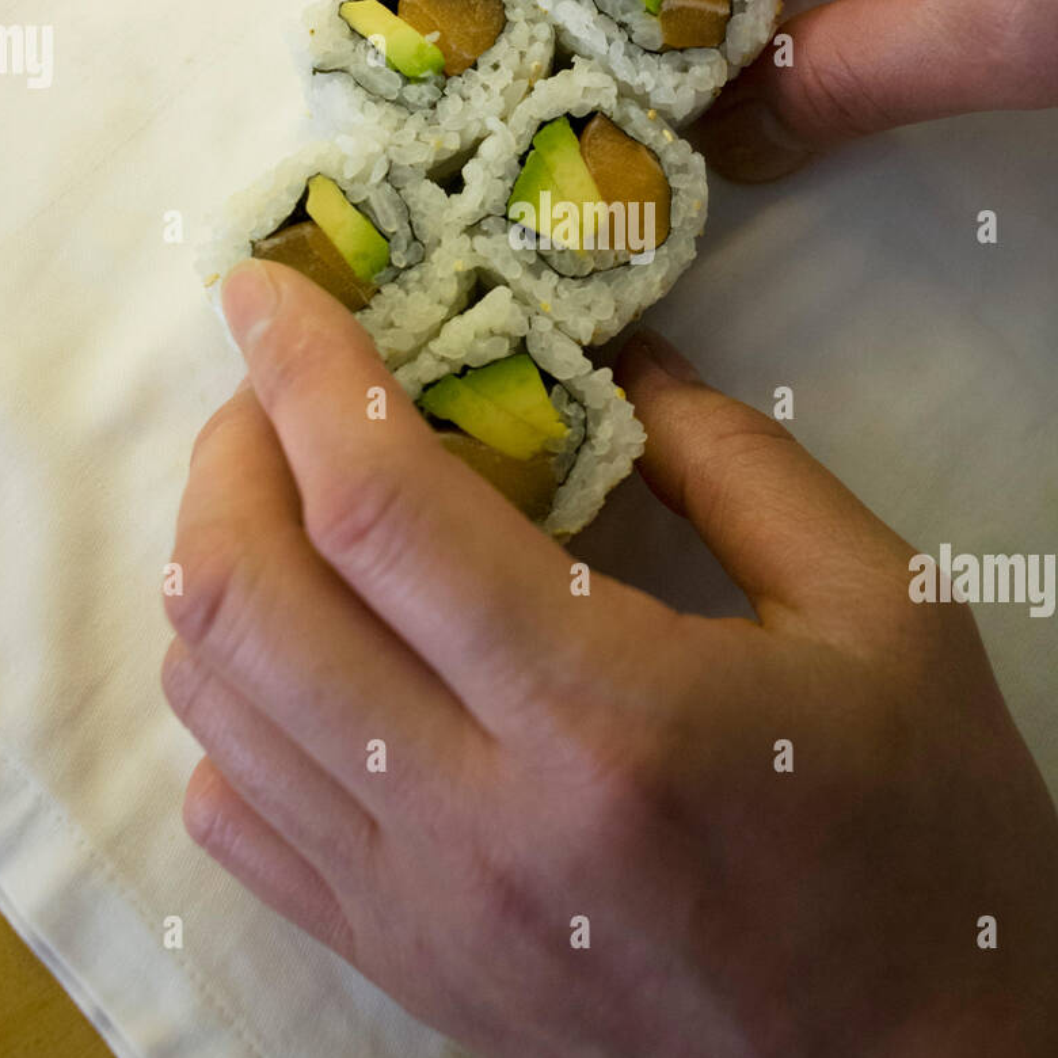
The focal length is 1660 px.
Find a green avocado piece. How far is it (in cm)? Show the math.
Position in the image: (498, 407)
Edges: (425, 389), (564, 423)
Size in the image = √((564 − 425)² + (423 − 389)²) = 143 px
True size ≈ 2.1 cm
Depth = focal length × true size / size in the image = 1660 × 2.1 / 143 = 24.4 cm
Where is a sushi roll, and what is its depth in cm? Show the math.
Position in the image: (585, 201)
Edges: (555, 77), (612, 334)
Size in the image = √((612 − 555)² + (334 − 77)²) = 263 px
True size ≈ 4.1 cm
Depth = focal length × true size / size in the image = 1660 × 4.1 / 263 = 25.9 cm
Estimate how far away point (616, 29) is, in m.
0.26
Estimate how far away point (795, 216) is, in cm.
29.2
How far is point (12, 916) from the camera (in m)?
0.25
